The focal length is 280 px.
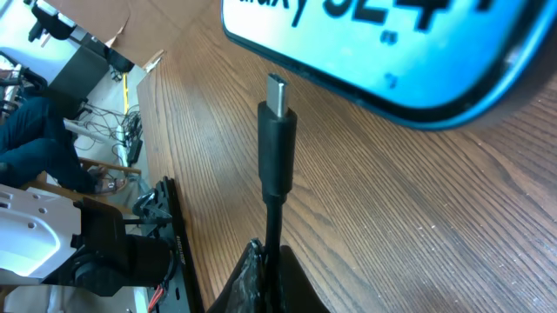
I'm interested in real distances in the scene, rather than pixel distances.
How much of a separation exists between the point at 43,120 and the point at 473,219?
189.3 centimetres

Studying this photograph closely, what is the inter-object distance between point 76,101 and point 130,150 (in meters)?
1.514

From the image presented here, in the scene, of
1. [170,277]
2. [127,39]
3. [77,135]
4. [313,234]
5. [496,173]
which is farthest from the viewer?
[77,135]

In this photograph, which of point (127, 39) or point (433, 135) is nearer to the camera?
point (433, 135)

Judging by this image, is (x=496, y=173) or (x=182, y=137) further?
(x=182, y=137)

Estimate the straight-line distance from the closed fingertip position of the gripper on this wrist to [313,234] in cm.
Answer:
23.4

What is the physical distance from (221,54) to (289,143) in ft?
1.855

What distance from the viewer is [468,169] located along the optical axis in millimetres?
256

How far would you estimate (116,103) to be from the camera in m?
3.072

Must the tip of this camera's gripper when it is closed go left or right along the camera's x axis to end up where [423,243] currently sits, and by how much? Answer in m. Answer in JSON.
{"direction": "right", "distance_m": 0.134}

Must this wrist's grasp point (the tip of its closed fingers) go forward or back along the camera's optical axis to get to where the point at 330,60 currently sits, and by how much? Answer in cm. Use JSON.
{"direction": "back", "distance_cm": 5.3}

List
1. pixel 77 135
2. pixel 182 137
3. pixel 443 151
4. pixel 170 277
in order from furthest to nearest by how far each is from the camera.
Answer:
pixel 77 135 > pixel 182 137 > pixel 170 277 > pixel 443 151

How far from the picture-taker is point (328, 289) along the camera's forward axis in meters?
0.286

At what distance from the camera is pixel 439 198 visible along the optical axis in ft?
0.853

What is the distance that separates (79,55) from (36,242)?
376.1cm

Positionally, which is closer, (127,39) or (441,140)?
(441,140)

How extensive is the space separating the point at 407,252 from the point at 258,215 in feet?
0.606

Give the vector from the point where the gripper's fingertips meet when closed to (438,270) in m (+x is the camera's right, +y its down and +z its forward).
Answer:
(0.139, 0.065, 0.146)

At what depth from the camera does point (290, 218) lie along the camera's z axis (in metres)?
0.344

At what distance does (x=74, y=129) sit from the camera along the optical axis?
260.7 centimetres

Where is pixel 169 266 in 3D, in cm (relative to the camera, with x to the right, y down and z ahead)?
(-14.4, 15.0, 37.8)

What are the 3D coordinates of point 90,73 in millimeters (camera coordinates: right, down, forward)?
(-2198, -972, 3317)

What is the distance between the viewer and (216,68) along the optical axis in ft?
1.894

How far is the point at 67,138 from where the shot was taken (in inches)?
61.48

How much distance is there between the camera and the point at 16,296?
2158 mm

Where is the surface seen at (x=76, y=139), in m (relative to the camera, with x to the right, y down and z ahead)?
(-2.089, -0.165, 2.920)

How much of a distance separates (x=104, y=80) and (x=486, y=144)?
403.7 cm
